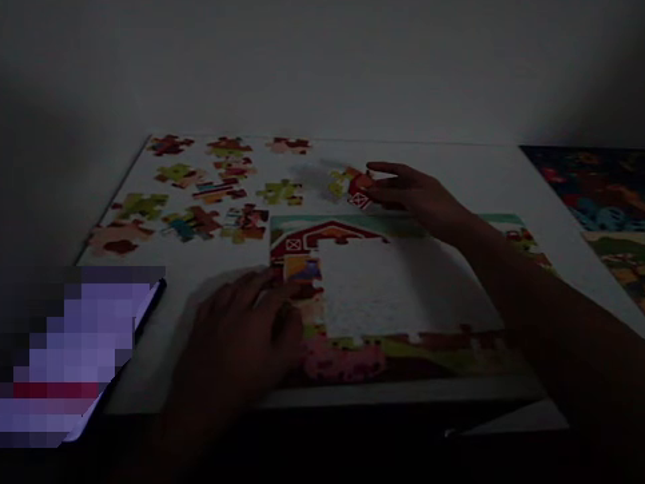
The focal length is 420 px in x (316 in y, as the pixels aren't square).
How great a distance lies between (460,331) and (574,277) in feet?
0.554

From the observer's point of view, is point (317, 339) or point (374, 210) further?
point (374, 210)

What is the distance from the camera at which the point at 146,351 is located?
0.380 m

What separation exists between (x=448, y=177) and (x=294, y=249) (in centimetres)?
28.1

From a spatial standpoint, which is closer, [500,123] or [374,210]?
[374,210]

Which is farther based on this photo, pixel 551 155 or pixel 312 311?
pixel 551 155

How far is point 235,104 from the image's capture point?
2.001 ft

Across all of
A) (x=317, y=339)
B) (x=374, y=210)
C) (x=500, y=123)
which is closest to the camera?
(x=317, y=339)

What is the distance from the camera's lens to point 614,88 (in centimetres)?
62.2

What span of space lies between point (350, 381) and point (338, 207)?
0.251 meters

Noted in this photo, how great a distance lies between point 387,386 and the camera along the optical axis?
374 millimetres

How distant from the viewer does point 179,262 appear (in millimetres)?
447

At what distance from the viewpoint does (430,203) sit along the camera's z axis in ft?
1.384

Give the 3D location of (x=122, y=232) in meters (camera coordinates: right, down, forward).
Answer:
(-0.218, -0.018, 0.470)

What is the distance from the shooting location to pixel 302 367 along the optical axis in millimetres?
379

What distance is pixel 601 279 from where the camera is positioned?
0.467m

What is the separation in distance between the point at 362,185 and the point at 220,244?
0.598 feet

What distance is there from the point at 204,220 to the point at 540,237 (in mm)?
405

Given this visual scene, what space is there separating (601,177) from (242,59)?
0.602 meters

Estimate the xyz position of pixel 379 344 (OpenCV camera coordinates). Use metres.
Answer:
(0.051, 0.115, 0.398)

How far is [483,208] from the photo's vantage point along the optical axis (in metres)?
0.546

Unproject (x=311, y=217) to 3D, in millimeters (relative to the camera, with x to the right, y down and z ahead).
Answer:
(-13, -43, 505)

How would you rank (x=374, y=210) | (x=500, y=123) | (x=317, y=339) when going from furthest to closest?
(x=500, y=123) > (x=374, y=210) > (x=317, y=339)
